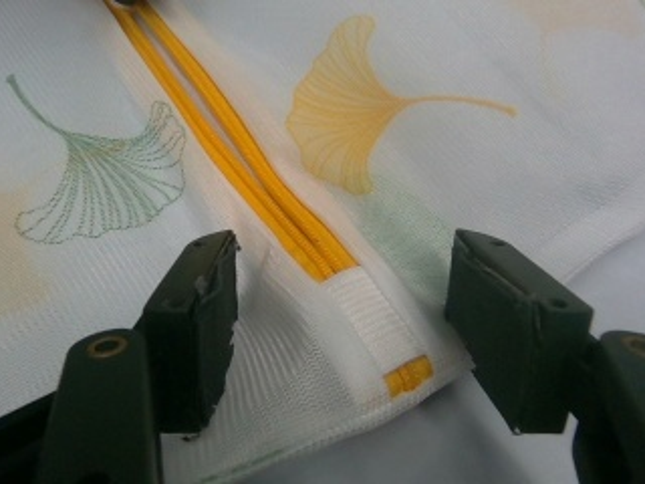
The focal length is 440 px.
Input: In terms of distance from the camera, does pixel column 218, row 315 exceed pixel column 414, row 226? Reply YES or NO.
Output: NO
Input: Work out how far pixel column 218, row 315 is from pixel column 107, row 103. Report lengths in cm. Roughly is fine.
Output: about 8 cm
Input: Estimate how far from the lens pixel column 107, row 103 is. Report lengths in cm. Roughly is fine.
Output: about 12 cm
Input: How far does pixel column 525, row 243 lie from the point of view of this shot? Report lengths in cm. Roughly is fine.
Output: about 10 cm
Input: how far apart pixel column 525, row 243 and pixel column 174, row 410
Report lengths in cm. Roughly is fine.
Output: about 8 cm
Input: What depth does the camera see pixel column 174, row 410 at? Report lengths in cm. Roughly is fine.
Output: about 7 cm
Input: What is the depth value of pixel column 305, row 214? Report lengths in cm. Roughly is fine.
Output: about 10 cm
Input: What's the z-distance of pixel column 311, row 142 from the camera? Report lengths in cm. Roughly is fine.
Output: about 11 cm
